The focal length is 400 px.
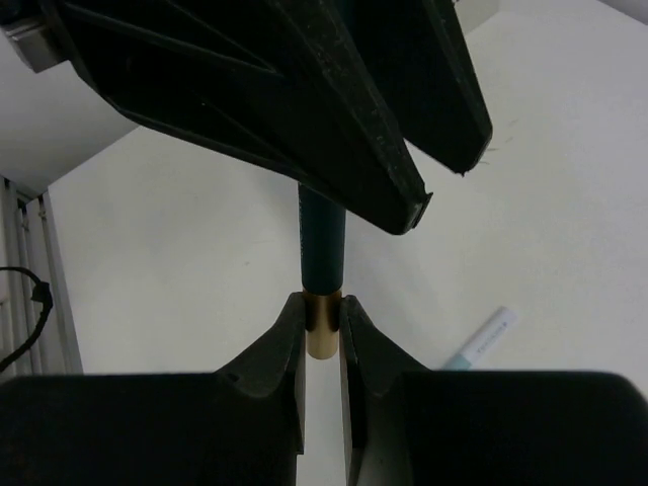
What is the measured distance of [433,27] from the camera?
0.264ft

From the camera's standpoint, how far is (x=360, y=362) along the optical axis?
0.085 metres

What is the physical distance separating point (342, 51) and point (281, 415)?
0.059 meters

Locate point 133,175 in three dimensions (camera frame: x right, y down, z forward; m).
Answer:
(-0.264, -0.096, 0.527)

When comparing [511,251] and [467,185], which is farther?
[467,185]

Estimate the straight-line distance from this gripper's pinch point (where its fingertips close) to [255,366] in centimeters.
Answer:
6.7

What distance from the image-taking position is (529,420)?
3.2 centimetres

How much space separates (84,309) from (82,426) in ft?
1.640

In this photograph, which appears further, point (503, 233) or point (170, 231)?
point (170, 231)

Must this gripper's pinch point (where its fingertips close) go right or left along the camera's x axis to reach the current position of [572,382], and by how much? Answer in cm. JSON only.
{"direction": "right", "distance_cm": 2.3}

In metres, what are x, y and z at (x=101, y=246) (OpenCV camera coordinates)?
(-0.284, -0.002, 0.488)

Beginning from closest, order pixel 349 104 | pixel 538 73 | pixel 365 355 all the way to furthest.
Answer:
pixel 349 104 → pixel 365 355 → pixel 538 73

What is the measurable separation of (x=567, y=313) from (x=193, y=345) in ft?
1.103

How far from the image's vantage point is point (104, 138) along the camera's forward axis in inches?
25.19

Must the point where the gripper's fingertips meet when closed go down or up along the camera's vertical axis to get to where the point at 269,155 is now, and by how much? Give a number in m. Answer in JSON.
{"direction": "up", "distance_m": 0.042}

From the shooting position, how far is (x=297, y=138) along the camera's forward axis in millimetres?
78

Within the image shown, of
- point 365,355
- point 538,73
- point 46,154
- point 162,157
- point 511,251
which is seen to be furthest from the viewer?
point 46,154

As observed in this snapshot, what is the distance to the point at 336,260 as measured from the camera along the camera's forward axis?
125 mm

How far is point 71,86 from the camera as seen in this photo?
0.563m

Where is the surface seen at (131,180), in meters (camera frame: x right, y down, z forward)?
(-0.265, -0.089, 0.525)

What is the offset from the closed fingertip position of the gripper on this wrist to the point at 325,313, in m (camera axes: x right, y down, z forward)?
(0.001, 0.001, -0.012)

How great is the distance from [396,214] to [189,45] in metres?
0.049

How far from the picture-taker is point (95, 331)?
434 millimetres

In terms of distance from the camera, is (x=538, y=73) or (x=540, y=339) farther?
(x=538, y=73)

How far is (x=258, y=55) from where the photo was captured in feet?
0.226

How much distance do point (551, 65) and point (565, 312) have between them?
0.271 m

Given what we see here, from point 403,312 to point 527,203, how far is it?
0.498 ft
